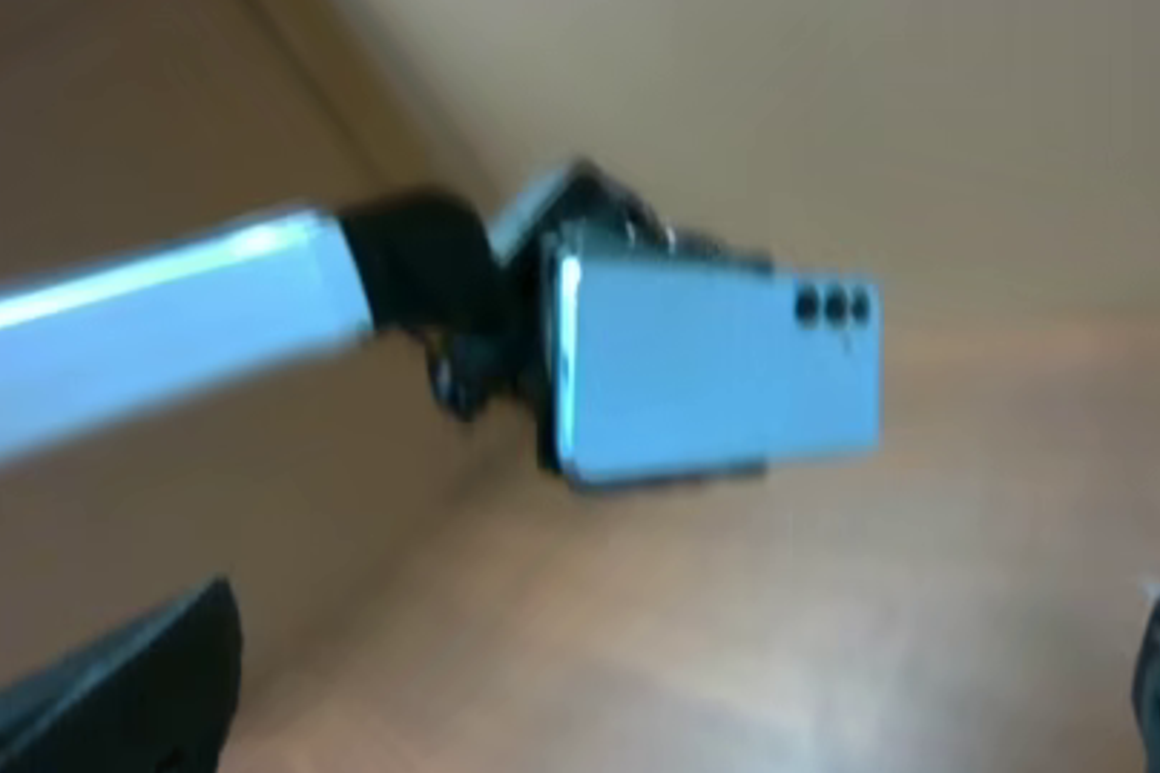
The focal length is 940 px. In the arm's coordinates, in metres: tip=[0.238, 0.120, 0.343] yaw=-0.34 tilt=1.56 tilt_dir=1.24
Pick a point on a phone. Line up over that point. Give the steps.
Phone: at (716, 354)
Where the gripper would land: below the picture
Gap right in the picture ≈ -0.037 m
Gap up in the picture ≈ 0.215 m
Picture right, in the arm's axes = (cos(yaw), sin(yaw)) = (cos(-0.34), sin(-0.34)) = (0.943, -0.333)
Picture up, in the arm's axes = (-sin(yaw), cos(yaw)) = (0.333, 0.943)
Move = gap right · picture right + gap up · picture up = -0.037 · (0.943, -0.333) + 0.215 · (0.333, 0.943) = (0.037, 0.215) m
New position = tip + move = (0.238, 0.120) + (0.037, 0.215) = (0.275, 0.335) m
Length of the move = √(0.037² + 0.215²) = 0.218 m
Lined up to begin with (within 0.02 m)? 0.218 ≥ 0.02, so no
